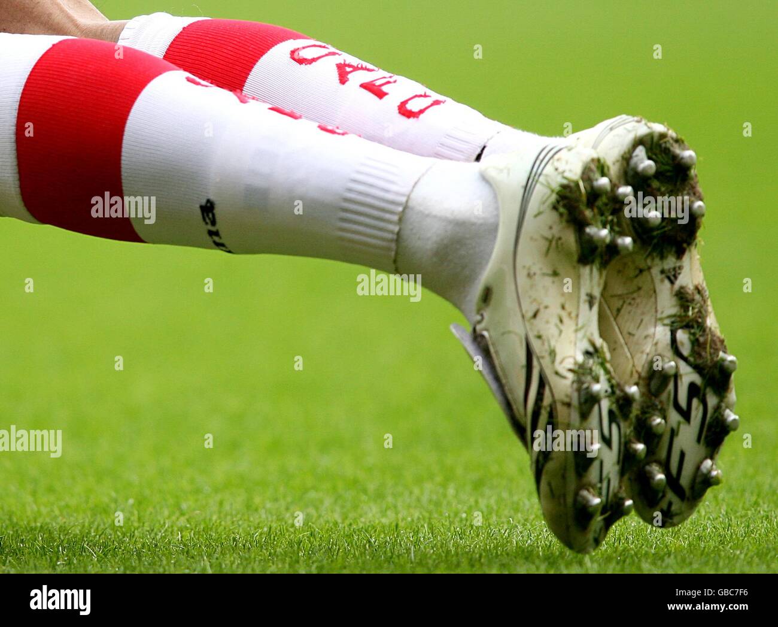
Measured from the camera, the red and white striped sock near x=321, y=85 is 1249 millimetres away.
From the viewpoint of this photo, point x=655, y=175 is 1111 millimetres away.
Point x=704, y=476 has a depth from the camera of 1171 millimetres.
Seen from the camera, the white football boot near x=662, y=324 lies at a depth of 1137 millimetres.
Measured from the camera, point x=93, y=109 is 1110 millimetres away.
The distance between the lens and point x=601, y=491 is 1100 millimetres.
